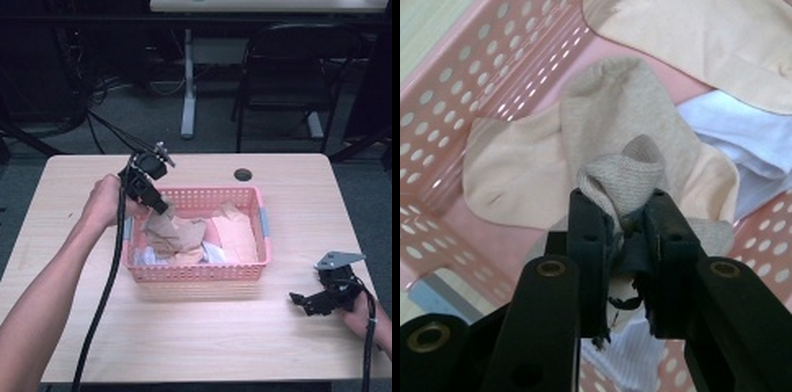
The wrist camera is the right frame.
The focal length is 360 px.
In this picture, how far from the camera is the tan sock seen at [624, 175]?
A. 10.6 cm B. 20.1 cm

A. 10.6 cm

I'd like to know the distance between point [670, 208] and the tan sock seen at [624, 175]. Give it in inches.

0.7 in.

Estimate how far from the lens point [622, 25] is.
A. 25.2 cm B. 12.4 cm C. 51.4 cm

A. 25.2 cm

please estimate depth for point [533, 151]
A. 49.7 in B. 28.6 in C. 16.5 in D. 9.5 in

D. 9.5 in

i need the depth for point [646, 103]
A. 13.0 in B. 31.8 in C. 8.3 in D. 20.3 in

C. 8.3 in

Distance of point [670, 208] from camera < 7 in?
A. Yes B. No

A. Yes

